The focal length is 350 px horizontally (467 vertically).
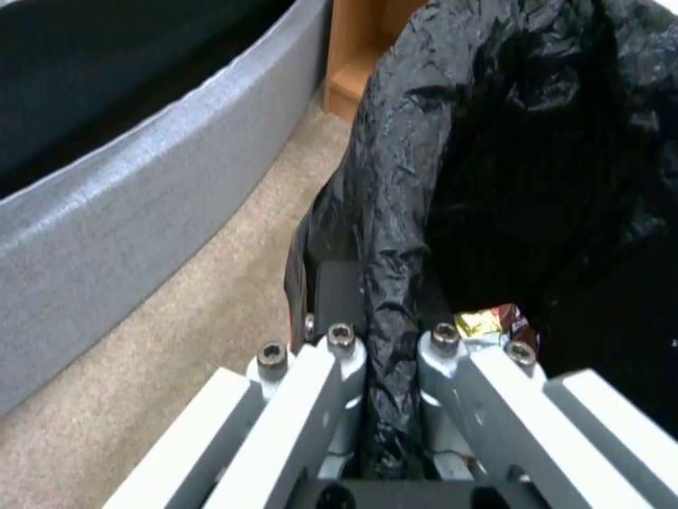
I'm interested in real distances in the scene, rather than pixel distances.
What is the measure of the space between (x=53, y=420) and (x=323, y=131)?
0.613m

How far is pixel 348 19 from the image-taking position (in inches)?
29.72

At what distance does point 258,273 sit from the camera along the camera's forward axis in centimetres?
57.8

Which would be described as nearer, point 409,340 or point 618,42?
point 409,340

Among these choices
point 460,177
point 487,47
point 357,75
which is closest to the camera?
point 487,47

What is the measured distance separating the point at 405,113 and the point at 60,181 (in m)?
0.415

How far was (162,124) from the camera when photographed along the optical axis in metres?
0.446

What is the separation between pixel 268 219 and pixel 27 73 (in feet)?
1.204

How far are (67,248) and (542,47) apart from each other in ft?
1.515

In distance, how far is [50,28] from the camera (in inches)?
12.72

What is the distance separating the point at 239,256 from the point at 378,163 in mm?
509

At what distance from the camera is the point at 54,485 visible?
39.1 centimetres

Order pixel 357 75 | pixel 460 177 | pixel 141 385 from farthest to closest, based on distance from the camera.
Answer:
pixel 357 75 > pixel 141 385 > pixel 460 177

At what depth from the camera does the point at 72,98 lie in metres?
0.362

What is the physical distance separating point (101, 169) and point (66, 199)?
4.4cm

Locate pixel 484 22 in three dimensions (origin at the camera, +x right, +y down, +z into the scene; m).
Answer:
(0.058, -0.068, 0.134)

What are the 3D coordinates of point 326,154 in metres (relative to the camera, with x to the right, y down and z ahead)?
(-0.024, -0.164, 0.756)

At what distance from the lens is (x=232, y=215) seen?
623 millimetres

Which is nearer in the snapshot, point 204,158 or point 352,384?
point 352,384

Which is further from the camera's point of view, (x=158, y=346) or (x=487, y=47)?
(x=158, y=346)

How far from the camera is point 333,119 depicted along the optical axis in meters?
0.819

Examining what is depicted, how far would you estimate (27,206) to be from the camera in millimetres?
351

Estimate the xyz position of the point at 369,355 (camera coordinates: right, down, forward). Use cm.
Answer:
(0.9, 2.1, 9.5)
